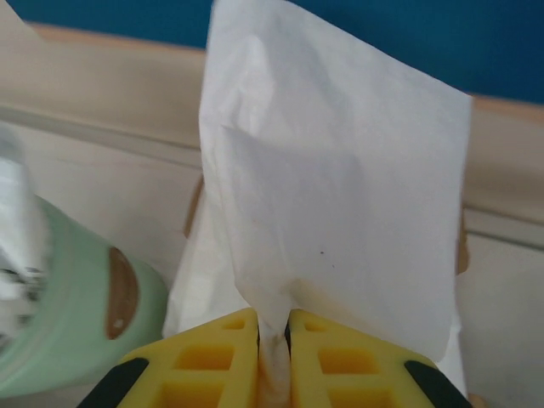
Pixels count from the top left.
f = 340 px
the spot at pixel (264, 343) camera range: 7 centimetres
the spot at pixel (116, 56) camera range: 28 centimetres
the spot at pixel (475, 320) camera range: 27 centimetres
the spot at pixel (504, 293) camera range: 28 centimetres
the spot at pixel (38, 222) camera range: 13 centimetres
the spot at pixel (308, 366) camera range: 6 centimetres
